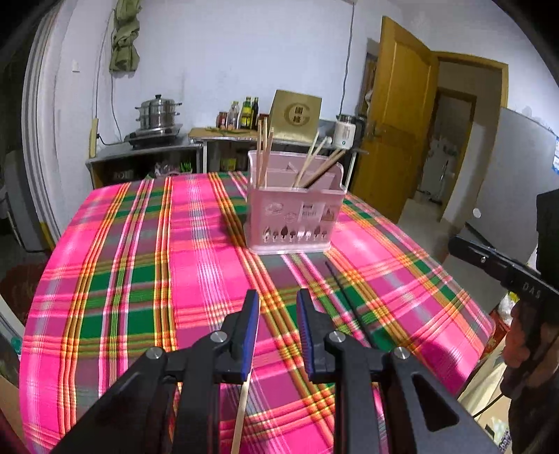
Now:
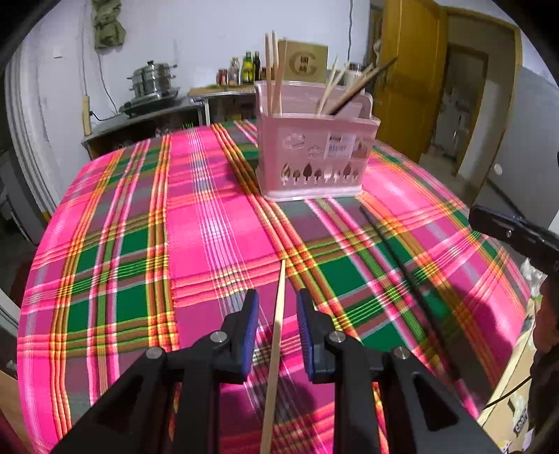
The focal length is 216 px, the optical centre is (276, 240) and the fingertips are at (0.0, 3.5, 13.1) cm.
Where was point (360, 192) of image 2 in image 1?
[328, 248]
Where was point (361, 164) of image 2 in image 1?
[329, 225]
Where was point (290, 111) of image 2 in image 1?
[273, 184]
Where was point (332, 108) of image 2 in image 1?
[307, 182]
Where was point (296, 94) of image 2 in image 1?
[281, 165]
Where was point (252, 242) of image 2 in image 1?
[237, 285]
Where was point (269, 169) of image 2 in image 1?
[254, 229]
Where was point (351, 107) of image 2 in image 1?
[325, 177]
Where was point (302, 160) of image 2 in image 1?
[280, 223]
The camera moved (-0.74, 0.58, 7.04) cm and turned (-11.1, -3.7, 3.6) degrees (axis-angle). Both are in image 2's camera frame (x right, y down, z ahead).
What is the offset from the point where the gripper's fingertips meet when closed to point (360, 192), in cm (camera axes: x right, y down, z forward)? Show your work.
In image 1: (328, 248)
Lens distortion: too large to triangulate
Depth by eye ≈ 29.0 cm
Right of the camera ≈ 12.2 cm
Down from the camera ≈ -6.9 cm
From the fingertips = (right, down, depth) - fingertips = (12.2, -6.9, 29.0) - (0.0, 3.5, 13.1) = (12.2, -10.4, 15.9) cm
Would closing now pinch that exact spot? no
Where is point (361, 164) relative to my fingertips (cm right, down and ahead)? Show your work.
In image 1: (329, 225)
Lens distortion: too large to triangulate
Depth by eye ≈ 25.6 cm
Right of the camera ≈ 11.2 cm
Down from the camera ≈ -10.0 cm
From the fingertips = (right, down, depth) - fingertips = (11.2, -10.0, 25.6) - (0.0, 3.5, 13.1) = (11.2, -13.5, 12.5) cm
Would closing now pinch that exact spot? no
